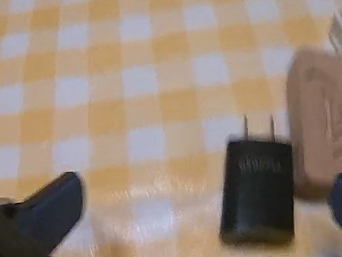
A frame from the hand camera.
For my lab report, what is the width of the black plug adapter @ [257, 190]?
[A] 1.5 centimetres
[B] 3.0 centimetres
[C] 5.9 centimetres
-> B
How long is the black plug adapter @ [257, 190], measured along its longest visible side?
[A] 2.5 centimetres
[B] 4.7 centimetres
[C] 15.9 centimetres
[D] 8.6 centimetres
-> B
